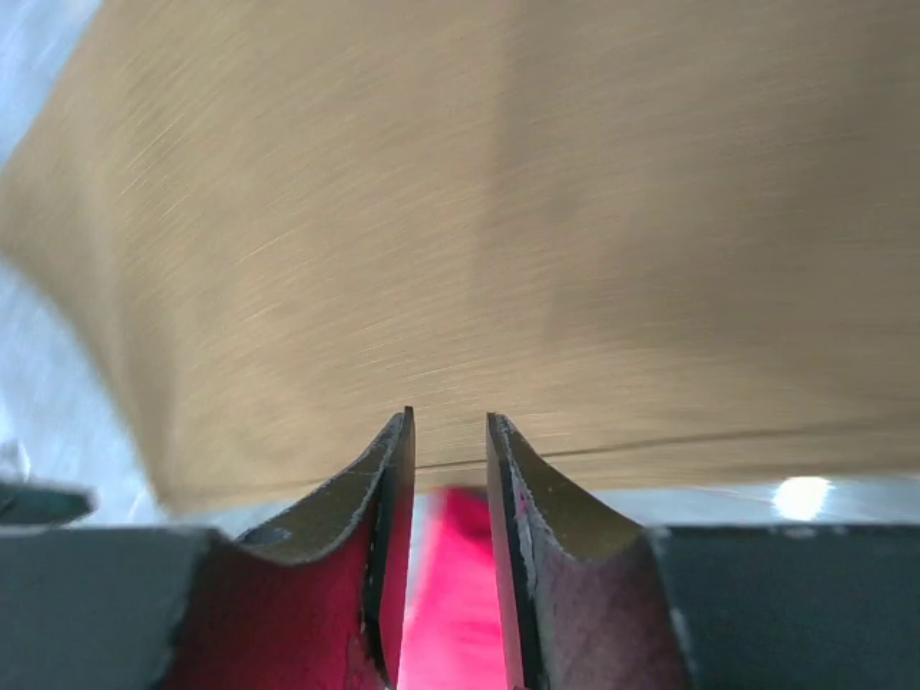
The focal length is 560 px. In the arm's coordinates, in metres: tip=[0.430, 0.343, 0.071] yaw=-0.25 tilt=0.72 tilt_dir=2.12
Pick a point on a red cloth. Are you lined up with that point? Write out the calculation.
Red cloth: pixel (452, 640)
Going straight down, the gripper lands at: (535, 356)
Error right in the picture ≈ -0.021 m
Error up in the picture ≈ -0.126 m
Picture right, in the arm's axes = (cos(yaw), sin(yaw)) = (cos(-0.25), sin(-0.25)) = (0.969, -0.247)
Picture up, in the arm's axes = (-sin(yaw), cos(yaw)) = (0.247, 0.969)
Move = error right × picture right + error up × picture up = -0.021 × (0.969, -0.247) + (-0.126) × (0.247, 0.969) = (-0.051, -0.117) m
Goal = tip + move = (0.430, 0.343) + (-0.051, -0.117) = (0.379, 0.226) m
Distance to move = √((-0.051)² + (-0.117)²) = 0.128 m
Lined up (within 0.02 m)? 0.128 ≥ 0.02, so no
